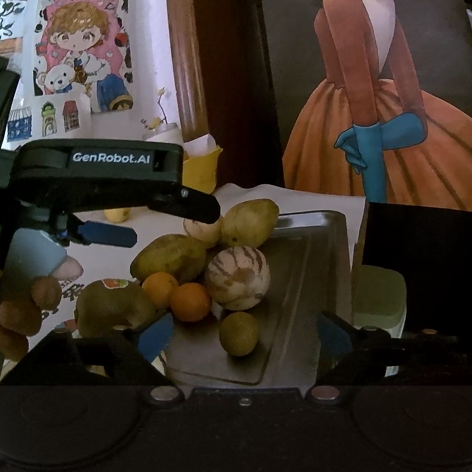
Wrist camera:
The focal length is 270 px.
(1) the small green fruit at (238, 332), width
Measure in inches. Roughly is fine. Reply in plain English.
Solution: That'd be about 1 in.
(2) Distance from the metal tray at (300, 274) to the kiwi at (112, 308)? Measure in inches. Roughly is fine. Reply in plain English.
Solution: Approximately 7 in.
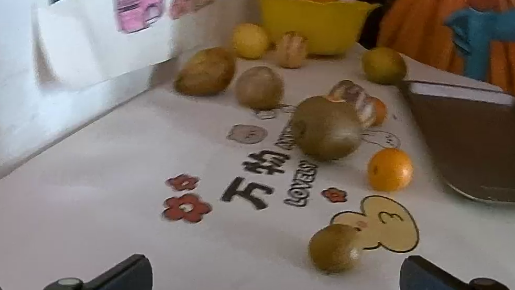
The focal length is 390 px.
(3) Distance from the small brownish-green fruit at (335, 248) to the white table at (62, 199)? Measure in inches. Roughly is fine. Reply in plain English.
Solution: Approximately 7 in.
